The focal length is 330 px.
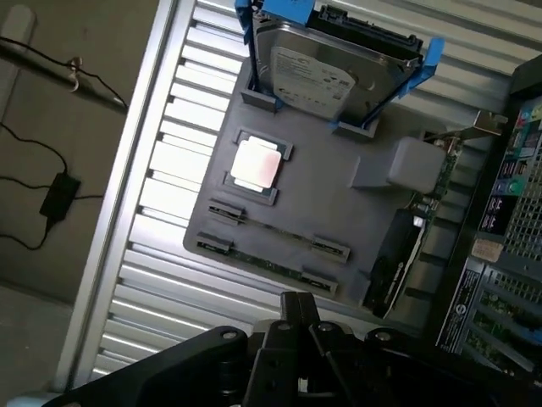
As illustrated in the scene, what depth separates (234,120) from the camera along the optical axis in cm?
33.5

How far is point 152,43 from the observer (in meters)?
0.340

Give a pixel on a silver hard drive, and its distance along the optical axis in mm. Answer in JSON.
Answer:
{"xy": [325, 72], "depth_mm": 224}

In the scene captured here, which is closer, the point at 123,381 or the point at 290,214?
the point at 123,381

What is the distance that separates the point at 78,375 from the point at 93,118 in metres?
1.069

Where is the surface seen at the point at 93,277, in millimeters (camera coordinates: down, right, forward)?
(75, -188, 352)

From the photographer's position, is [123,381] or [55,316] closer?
[123,381]

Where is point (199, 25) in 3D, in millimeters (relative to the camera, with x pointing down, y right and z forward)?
(-191, -74, 346)

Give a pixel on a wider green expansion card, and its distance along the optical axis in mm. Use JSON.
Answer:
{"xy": [406, 238], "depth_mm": 268}

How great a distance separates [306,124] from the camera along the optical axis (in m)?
0.334

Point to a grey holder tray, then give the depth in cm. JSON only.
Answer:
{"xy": [322, 190], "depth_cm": 33.7}

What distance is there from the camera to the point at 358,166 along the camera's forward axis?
1.085 feet

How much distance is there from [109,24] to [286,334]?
1.432 m

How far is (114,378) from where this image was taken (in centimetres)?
8.0

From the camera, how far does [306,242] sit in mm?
339

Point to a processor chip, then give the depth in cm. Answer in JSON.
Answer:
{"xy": [255, 163], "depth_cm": 32.3}

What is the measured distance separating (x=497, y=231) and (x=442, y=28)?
0.210 m

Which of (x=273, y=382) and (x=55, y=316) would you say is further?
(x=55, y=316)

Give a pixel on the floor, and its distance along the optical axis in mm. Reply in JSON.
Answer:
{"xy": [93, 153], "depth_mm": 1204}

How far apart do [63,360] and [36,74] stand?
0.372m

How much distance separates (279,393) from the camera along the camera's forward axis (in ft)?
0.234

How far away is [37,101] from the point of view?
3.953 ft

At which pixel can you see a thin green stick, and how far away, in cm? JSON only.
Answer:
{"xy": [263, 262], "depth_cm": 34.3}
